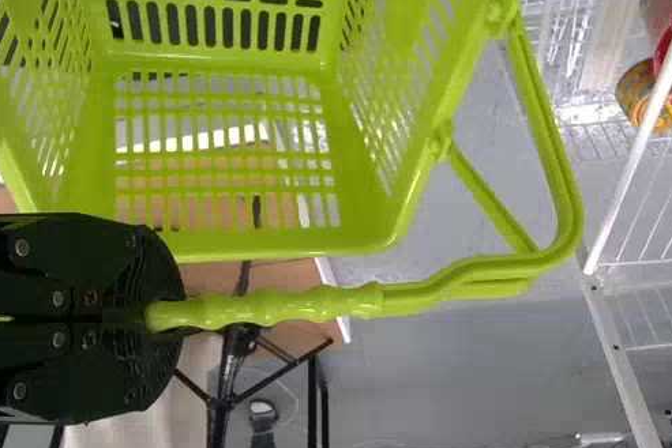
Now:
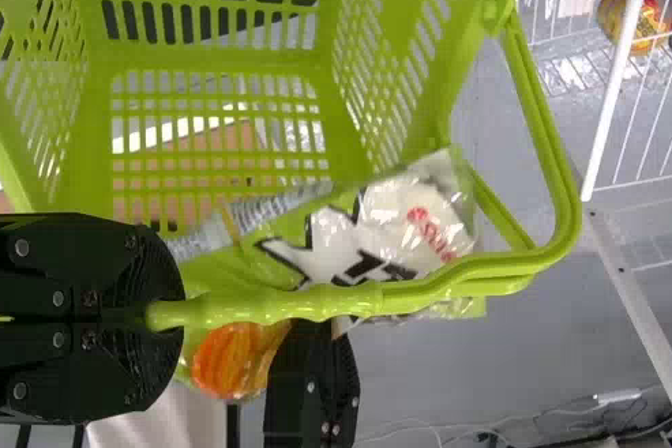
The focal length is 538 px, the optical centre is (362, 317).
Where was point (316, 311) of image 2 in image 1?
moved
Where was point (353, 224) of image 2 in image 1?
moved
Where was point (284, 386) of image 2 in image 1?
moved
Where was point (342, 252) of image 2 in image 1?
moved
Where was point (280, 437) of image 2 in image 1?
moved
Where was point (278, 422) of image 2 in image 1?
moved
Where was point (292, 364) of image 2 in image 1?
moved
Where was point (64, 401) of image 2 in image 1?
on the gripper
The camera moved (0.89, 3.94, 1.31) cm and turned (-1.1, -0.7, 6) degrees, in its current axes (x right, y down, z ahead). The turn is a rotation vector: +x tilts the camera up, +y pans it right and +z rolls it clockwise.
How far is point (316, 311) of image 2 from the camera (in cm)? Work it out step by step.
Same point in image 1: it moved, so can't triangulate
Depth by eye ~ 18.7 cm
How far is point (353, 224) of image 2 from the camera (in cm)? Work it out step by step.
Same point in image 1: it moved, so can't triangulate
Depth by eye ~ 22.5 cm
